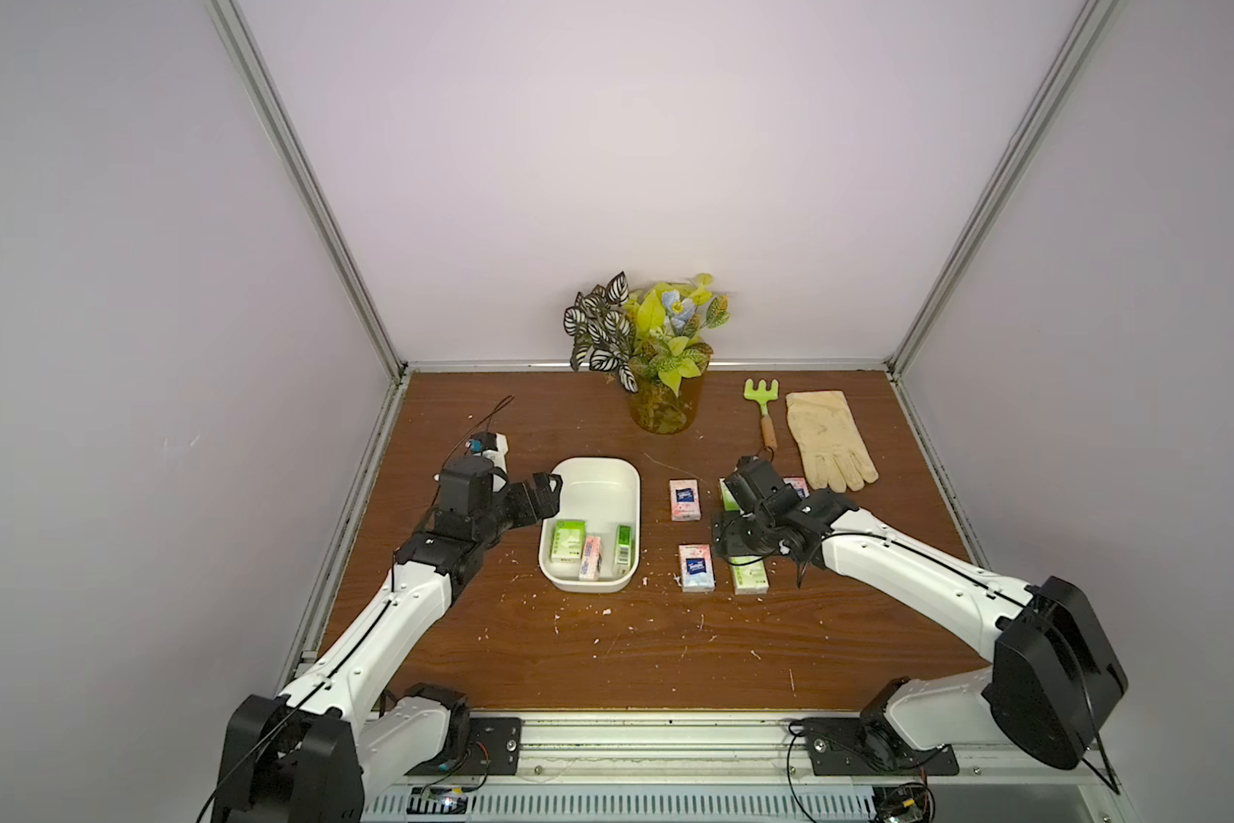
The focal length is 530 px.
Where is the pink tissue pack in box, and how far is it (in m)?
(698, 571), 0.891 m
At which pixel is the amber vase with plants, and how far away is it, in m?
(653, 335), 0.982 m
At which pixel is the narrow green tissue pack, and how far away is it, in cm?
(623, 562), 87.0 cm
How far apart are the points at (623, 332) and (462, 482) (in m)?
0.45
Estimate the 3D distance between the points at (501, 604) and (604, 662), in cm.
19.7
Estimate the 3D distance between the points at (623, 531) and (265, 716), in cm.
57.5
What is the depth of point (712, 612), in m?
0.88
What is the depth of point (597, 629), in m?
0.86
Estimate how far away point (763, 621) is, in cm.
86.5
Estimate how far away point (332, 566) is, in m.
0.99
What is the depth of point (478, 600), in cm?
89.2
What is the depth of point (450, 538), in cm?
64.7
